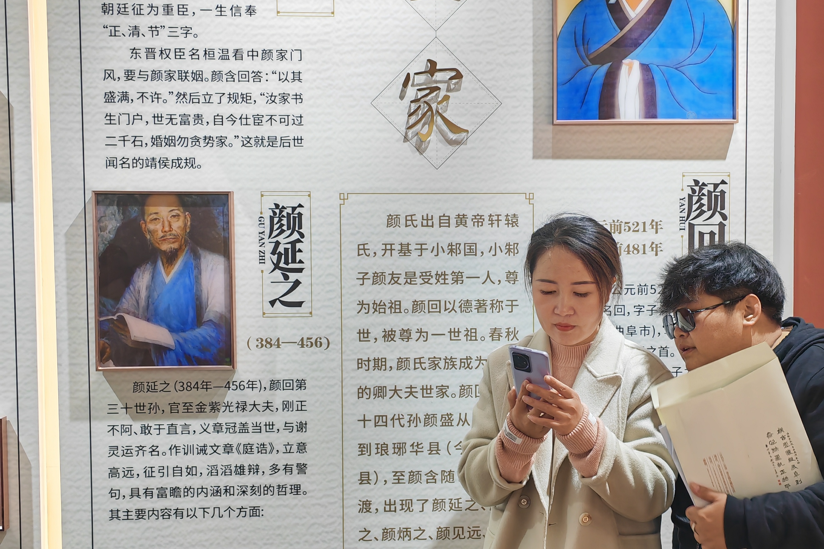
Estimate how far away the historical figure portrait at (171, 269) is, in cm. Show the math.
Opposite edges: (162, 191), (162, 366)
True size ≈ 39.2 cm
Apparent size = 366 − 191 = 175 px
Focal length ≈ 1000 px
Distance = focal length × true size / apparent size = 1000 × 39.2 / 175 = 224.0 cm
